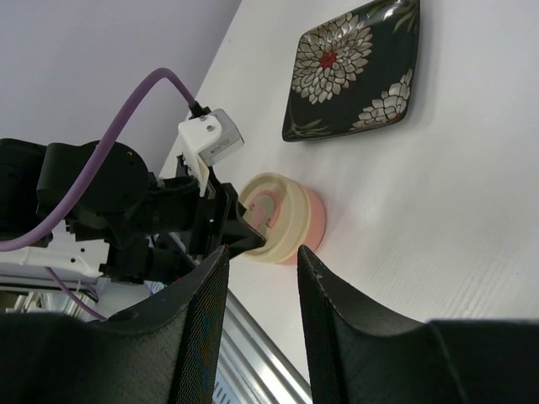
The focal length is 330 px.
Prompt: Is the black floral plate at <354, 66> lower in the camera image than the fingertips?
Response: no

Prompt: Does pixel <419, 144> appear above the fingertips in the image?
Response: yes

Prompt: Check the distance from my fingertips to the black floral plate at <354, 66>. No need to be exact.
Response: 39 cm

